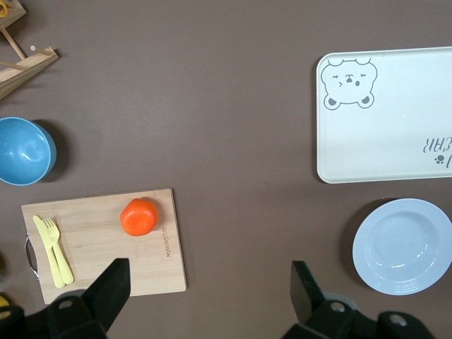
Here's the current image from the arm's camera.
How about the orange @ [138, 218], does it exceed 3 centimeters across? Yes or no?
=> yes
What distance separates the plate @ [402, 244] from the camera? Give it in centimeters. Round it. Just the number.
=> 60
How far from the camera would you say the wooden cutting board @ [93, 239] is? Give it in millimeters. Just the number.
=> 598
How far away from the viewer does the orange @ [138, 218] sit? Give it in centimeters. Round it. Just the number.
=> 53
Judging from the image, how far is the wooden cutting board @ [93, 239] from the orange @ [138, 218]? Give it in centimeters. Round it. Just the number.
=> 15
